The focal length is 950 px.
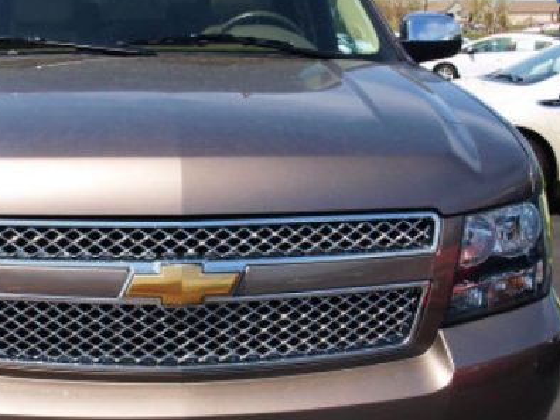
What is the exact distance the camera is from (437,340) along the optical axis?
2240mm

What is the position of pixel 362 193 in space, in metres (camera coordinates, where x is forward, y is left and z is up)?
(2.15, -0.18, 0.04)

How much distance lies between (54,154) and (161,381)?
0.56 meters

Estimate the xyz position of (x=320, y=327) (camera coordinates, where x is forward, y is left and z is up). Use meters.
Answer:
(2.16, -0.09, -0.27)

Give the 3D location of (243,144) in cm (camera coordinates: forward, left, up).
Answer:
(218, 8, 15)

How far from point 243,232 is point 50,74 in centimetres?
101

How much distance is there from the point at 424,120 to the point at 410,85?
1.45 ft

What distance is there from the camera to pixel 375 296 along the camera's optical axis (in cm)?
219

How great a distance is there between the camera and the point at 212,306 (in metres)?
2.08

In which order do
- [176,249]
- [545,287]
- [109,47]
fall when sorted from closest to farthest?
[176,249] → [545,287] → [109,47]

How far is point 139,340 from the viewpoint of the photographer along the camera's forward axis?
207 cm

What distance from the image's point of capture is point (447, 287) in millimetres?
2227

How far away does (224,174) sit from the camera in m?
2.09

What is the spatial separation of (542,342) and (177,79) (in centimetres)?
121

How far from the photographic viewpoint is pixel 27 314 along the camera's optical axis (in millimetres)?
2053

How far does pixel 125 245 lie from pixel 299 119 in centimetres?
61

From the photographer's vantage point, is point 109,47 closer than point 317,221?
No

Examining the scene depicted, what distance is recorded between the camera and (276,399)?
2079mm

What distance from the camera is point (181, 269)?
2.03 metres

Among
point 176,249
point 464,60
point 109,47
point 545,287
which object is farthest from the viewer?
point 464,60

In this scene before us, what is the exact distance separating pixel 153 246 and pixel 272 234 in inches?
10.4

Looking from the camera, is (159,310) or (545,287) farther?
(545,287)
